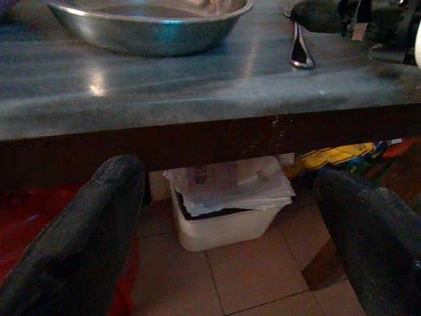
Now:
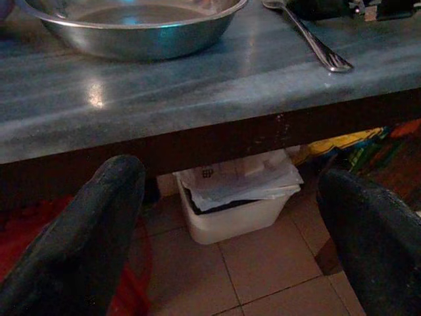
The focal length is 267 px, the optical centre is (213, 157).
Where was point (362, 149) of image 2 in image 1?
[354, 166]
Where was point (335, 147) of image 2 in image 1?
[328, 162]
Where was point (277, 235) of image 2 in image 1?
[266, 247]
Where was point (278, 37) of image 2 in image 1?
[279, 45]
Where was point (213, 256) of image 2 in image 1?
[200, 264]
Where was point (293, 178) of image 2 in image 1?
[285, 190]
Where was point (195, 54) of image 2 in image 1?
[198, 53]
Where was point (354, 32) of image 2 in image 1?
[352, 47]
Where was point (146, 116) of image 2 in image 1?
[145, 106]
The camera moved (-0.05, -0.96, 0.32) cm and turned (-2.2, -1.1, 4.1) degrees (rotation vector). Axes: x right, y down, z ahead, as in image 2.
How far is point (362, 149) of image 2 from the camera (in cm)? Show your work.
In image 1: (354, 166)
Lens distortion: small
With the camera's turn undone = (354, 166) rotated by (2.2, 1.1, -4.1) degrees = (361, 145)
Shift in y = 145 - 149 = -4 px, too small to triangulate
Depth by eye: about 92.9 cm
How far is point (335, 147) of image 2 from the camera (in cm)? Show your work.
In image 1: (328, 162)
Lens distortion: small
With the camera's turn undone = (328, 162) rotated by (2.2, 1.1, -4.1) degrees = (334, 143)
Shift in y = 143 - 147 = -4 px, too small to triangulate
Depth by eye: about 83.5 cm
